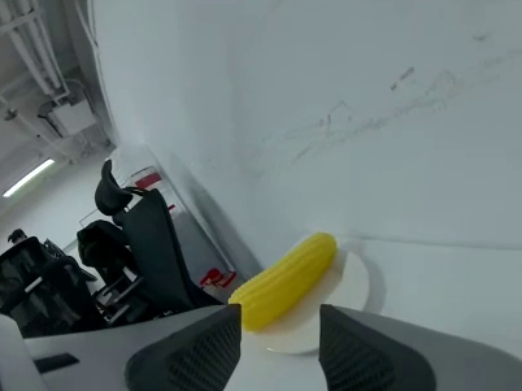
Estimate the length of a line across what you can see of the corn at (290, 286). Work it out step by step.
Physical size ≈ 5.1 cm
Edges: (275, 264), (300, 299)
Apparent size = sqrt((300 - 275)^2 + (299 - 264)^2) = 43 px
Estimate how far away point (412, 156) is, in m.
0.170
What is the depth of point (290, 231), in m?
0.422
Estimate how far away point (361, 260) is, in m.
0.237
